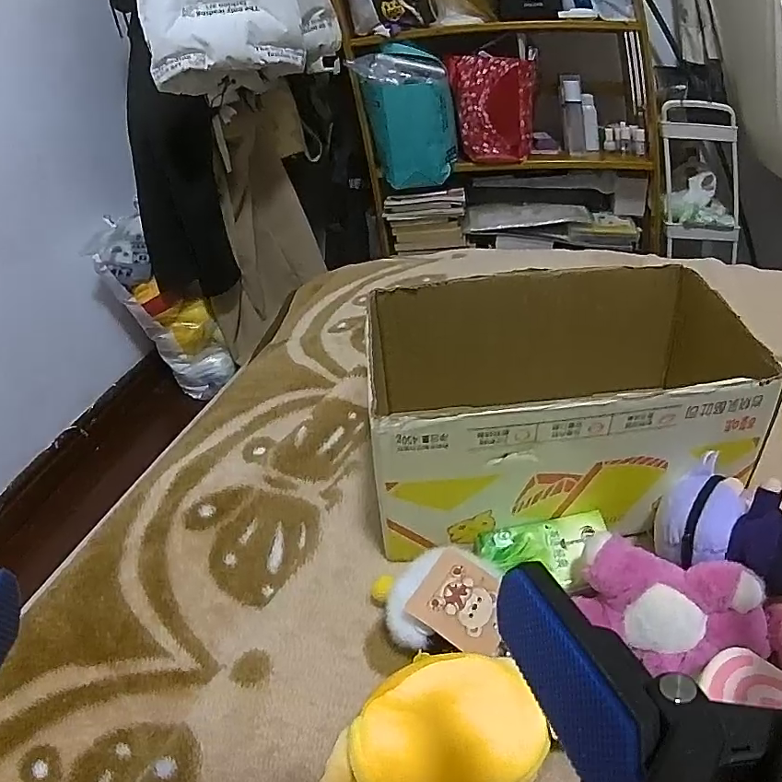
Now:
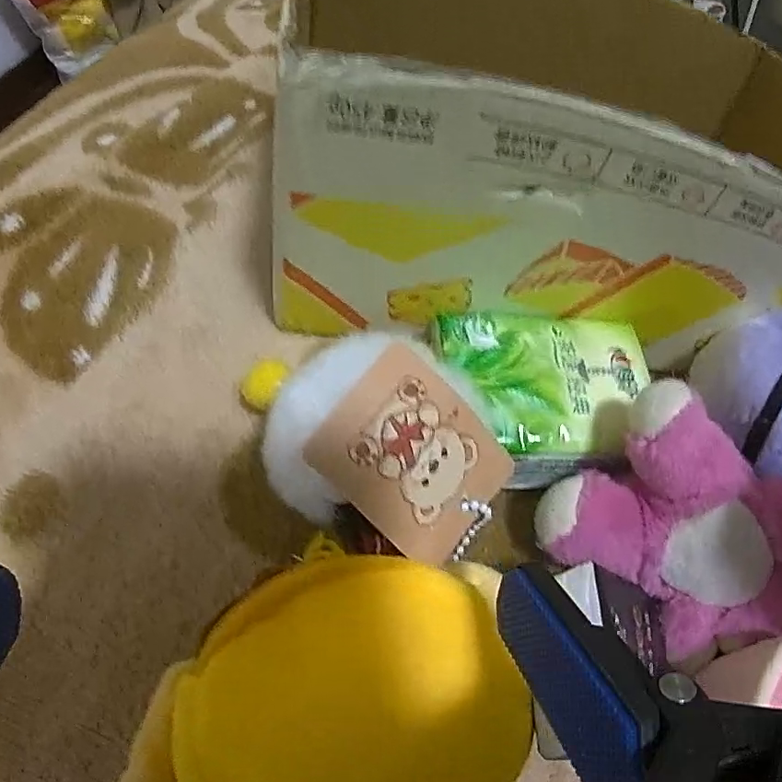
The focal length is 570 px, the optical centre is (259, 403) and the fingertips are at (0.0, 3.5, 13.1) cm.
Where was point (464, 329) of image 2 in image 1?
[493, 538]
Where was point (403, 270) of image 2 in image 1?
[452, 513]
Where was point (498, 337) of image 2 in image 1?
[513, 539]
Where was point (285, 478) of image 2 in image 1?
[398, 631]
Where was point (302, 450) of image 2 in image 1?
[404, 611]
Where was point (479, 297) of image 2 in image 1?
[499, 520]
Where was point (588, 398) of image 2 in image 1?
[566, 558]
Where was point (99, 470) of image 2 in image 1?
[291, 647]
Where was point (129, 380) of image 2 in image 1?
[303, 600]
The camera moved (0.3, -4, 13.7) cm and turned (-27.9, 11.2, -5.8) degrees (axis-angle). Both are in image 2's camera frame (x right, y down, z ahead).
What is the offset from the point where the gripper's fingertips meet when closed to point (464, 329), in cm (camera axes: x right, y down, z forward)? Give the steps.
Match in image 1: (493, 538)
Lens distortion: too large to triangulate
Estimated depth ≈ 17.2 cm
Right of the camera ≈ 6.5 cm
Down from the camera ≈ -2.4 cm
Offset = (right, down, depth) - fingertips = (6.5, -2.4, 17.2) - (0.0, 3.5, 13.1) = (6.5, -5.9, 4.1) cm
Would the fingertips close on that exact spot? no
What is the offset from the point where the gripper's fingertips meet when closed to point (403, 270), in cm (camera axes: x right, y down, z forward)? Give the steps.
Match in image 1: (452, 513)
Lens distortion: too large to triangulate
Estimated depth ≈ 16.1 cm
Right of the camera ≈ 4.3 cm
Down from the camera ≈ -3.9 cm
Offset = (right, down, depth) - fingertips = (4.3, -3.9, 16.1) - (0.0, 3.5, 13.1) = (4.3, -7.4, 3.0) cm
Would the fingertips close on that exact spot? no
